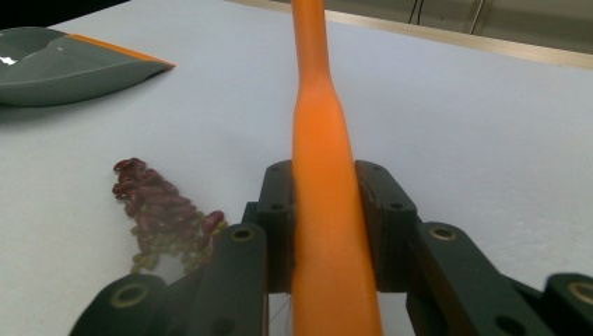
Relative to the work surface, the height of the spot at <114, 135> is 0 centimetres.
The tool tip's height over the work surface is 6 centimetres.
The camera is 14 centimetres above the work surface.
